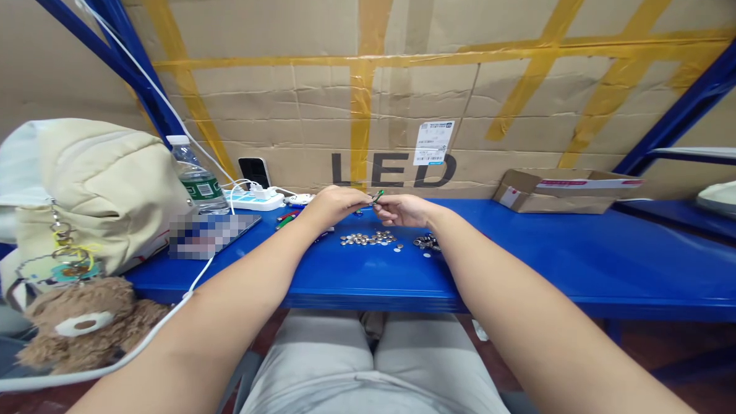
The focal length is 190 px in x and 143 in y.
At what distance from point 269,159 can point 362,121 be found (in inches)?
10.67

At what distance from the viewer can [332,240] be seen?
353 mm

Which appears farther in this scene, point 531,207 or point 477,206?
point 477,206

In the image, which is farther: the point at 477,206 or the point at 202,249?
the point at 477,206

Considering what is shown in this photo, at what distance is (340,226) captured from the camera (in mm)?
406

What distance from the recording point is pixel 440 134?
503 mm

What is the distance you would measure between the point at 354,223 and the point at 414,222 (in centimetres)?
13.7

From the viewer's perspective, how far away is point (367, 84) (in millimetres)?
425

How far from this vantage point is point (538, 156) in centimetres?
55.6

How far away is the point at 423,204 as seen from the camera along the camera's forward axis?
0.32 meters

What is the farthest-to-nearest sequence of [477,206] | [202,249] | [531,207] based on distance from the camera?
1. [477,206]
2. [531,207]
3. [202,249]

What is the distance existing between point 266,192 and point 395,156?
353mm

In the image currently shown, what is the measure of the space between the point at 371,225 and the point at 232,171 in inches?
17.03

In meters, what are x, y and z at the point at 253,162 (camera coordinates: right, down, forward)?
(-0.346, -0.178, 0.557)

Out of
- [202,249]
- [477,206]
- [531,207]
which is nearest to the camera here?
[202,249]

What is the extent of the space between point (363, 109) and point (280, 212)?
1.237 feet

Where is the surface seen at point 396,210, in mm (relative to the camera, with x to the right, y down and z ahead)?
(50, 9, 366)

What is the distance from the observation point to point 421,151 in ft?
1.71

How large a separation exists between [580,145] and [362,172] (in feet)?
1.73

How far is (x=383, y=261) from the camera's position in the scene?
315 millimetres

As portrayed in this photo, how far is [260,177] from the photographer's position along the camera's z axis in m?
0.57

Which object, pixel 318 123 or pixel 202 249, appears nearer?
pixel 202 249

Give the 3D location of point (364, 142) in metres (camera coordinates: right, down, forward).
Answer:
(-0.012, -0.212, 0.499)
